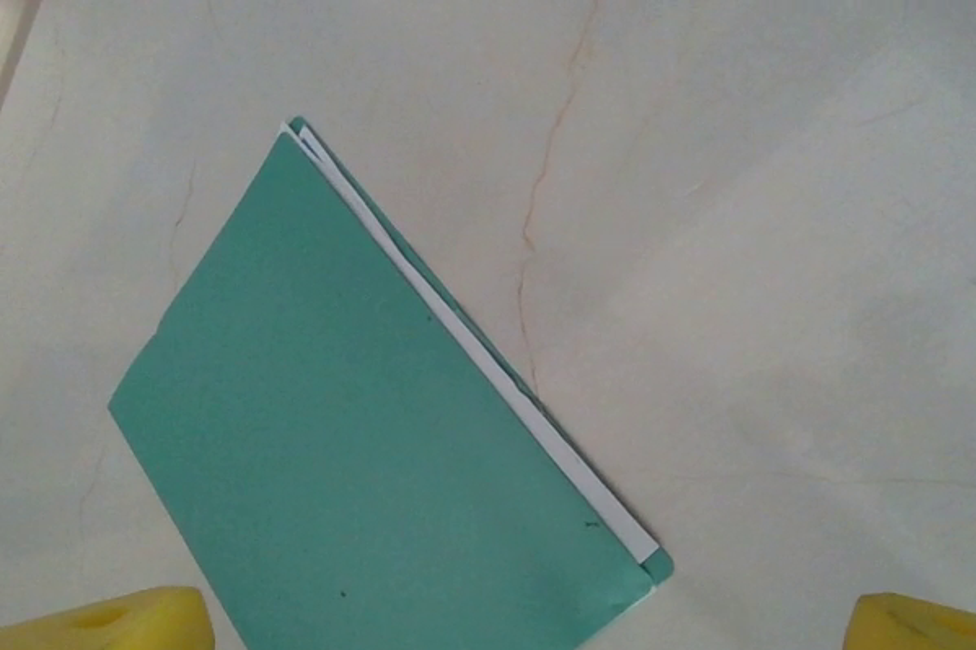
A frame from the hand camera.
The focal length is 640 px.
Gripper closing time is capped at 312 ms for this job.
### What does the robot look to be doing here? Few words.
Probably approaching a green folder to grasp it

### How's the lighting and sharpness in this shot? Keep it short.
Dim, uneven light; slightly soft and grainy

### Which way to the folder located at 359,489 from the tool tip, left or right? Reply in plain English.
Left, that's it.

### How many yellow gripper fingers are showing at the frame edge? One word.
Two

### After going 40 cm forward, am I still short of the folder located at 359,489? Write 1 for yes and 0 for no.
0

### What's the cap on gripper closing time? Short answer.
312 ms

